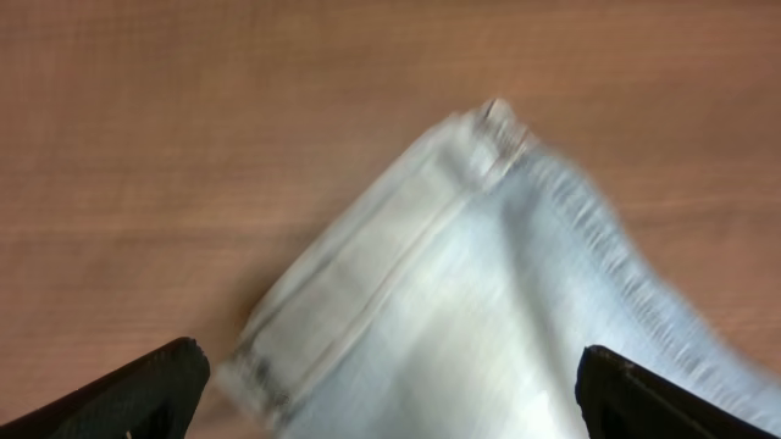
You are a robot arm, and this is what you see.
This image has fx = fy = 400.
<question>How far must the jaws travel forward to reach the level of the denim at <421, 328>?
(A) 4.0 inches
(B) 8.0 inches
(C) 32.0 inches
(D) 16.0 inches</question>
<answer>(A) 4.0 inches</answer>
<question>How big is the sideways gap from the hand to the denim at <421, 328>, and which way in inches?</question>
<answer>0.7 inches right</answer>
